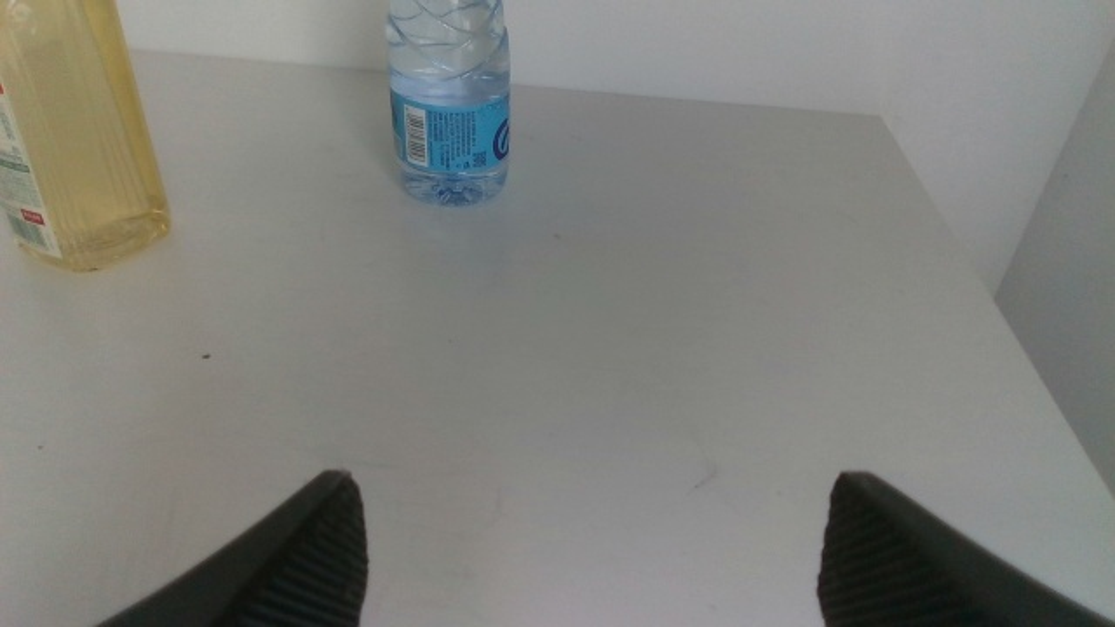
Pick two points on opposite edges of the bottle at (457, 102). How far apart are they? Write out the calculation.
True size ~ 6.4 cm
Opposite edges: (391, 102), (507, 102)
Size in pixels = 507 - 391 = 116 px
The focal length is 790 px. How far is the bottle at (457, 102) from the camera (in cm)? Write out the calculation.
Distance = focal length * true size / size in pixels = 790 * 6.4 / 116 = 43.6 cm
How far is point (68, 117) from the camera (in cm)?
35.2
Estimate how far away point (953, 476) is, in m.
0.309
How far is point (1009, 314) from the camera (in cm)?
69.7
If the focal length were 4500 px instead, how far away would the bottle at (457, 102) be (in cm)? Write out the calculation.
Distance = focal length * true size / size in pixels = 4500 * 6.4 / 116 = 248.3 cm
